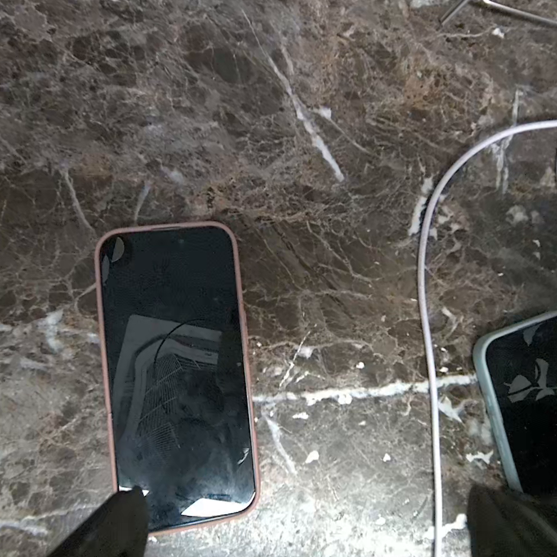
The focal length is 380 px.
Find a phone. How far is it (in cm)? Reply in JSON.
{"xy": [170, 299], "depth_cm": 20.3}
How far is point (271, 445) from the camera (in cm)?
21.6
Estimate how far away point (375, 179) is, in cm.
24.1
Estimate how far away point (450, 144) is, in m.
0.252
